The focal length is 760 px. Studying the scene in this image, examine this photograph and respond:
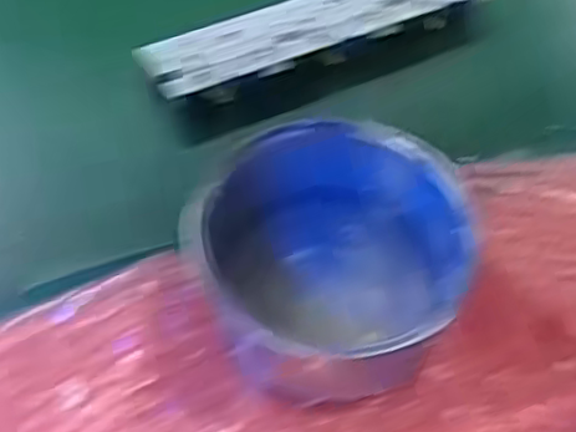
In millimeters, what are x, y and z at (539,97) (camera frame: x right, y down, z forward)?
(184, -87, 558)

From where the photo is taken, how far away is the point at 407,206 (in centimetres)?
35.4

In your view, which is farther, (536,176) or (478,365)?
(536,176)

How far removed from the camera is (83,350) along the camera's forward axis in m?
0.35

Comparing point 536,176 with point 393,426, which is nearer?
point 393,426

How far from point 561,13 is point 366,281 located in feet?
0.92

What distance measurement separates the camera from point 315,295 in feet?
1.21

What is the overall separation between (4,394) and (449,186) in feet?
0.72

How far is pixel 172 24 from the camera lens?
59.4 cm

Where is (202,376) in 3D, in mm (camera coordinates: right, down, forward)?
(-39, 72, 343)

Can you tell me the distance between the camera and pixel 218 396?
0.34 meters

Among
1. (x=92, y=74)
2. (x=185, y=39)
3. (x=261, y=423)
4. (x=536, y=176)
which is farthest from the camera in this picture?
(x=92, y=74)

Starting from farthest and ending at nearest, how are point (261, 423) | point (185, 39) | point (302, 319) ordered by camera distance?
1. point (185, 39)
2. point (302, 319)
3. point (261, 423)

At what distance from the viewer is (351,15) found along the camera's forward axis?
19.67 inches

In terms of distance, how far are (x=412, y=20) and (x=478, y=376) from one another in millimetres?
252

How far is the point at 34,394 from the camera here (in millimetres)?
339

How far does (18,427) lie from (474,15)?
0.43m

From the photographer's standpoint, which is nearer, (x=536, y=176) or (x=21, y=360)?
(x=21, y=360)

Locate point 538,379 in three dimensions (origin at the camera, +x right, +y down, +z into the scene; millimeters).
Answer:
(117, 76, 354)

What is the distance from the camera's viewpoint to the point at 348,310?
1.195ft

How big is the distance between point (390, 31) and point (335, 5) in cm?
4.4

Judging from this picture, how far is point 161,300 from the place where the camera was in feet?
1.19

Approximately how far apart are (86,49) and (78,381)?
0.33 metres
